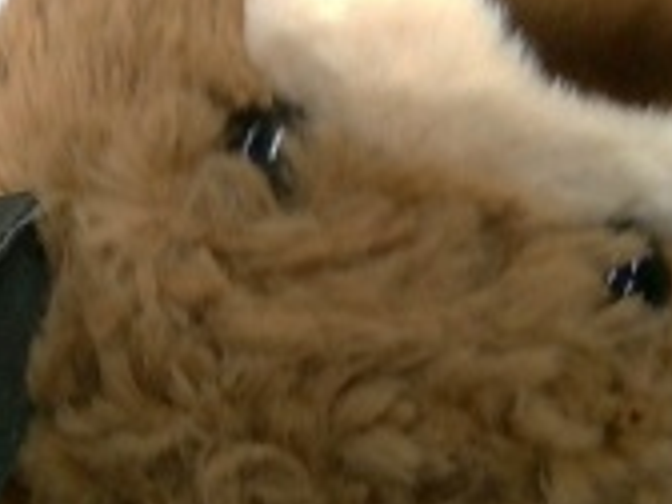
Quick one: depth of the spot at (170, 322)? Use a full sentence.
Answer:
From the lens, the spot at (170, 322) is about 8.9 cm away.
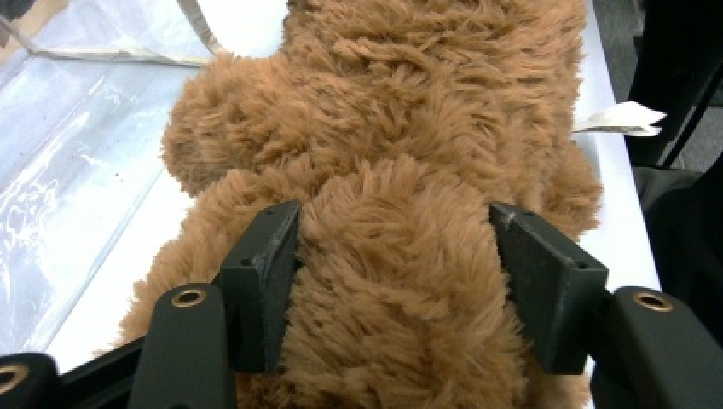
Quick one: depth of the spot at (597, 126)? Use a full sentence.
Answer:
From the lens, the spot at (597, 126) is about 21.7 cm away.
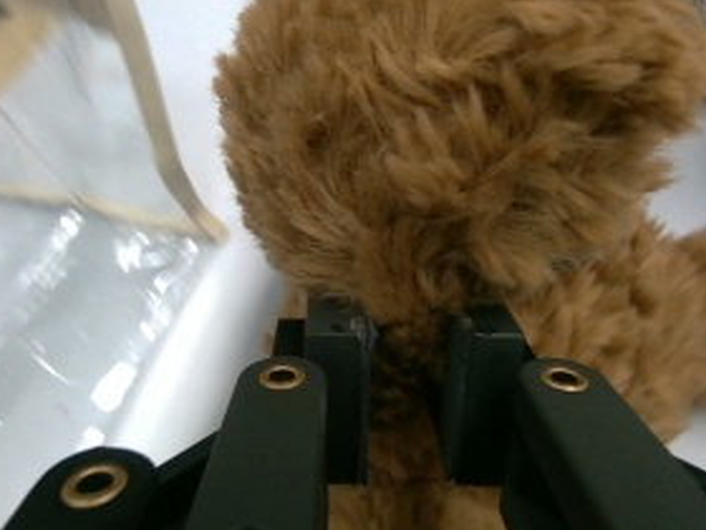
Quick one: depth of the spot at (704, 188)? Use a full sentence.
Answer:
From the lens, the spot at (704, 188) is about 31.9 cm away.
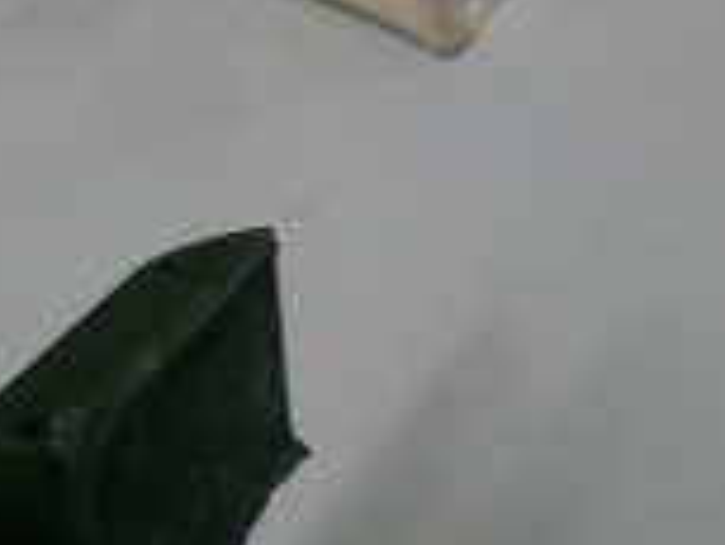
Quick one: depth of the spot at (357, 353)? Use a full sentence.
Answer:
From the lens, the spot at (357, 353) is about 21.0 cm away.
